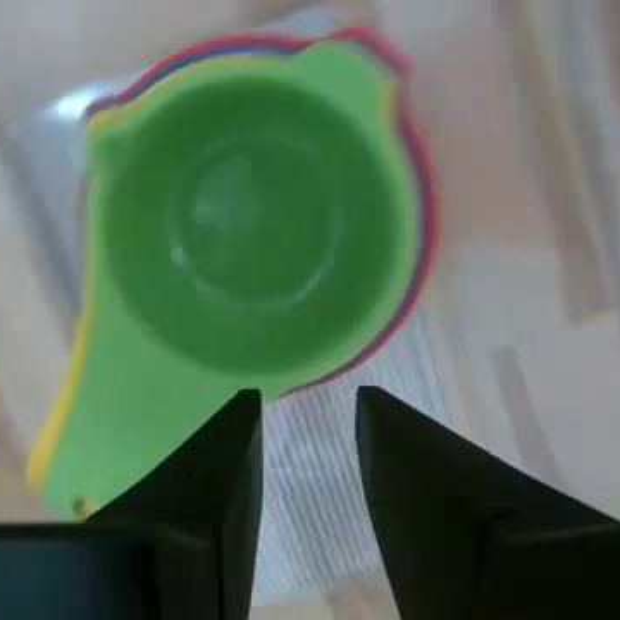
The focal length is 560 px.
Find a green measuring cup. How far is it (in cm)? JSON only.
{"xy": [254, 192], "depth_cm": 14.2}
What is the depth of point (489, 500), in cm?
6.3
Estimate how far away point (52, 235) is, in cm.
19.2
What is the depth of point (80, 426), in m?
0.127
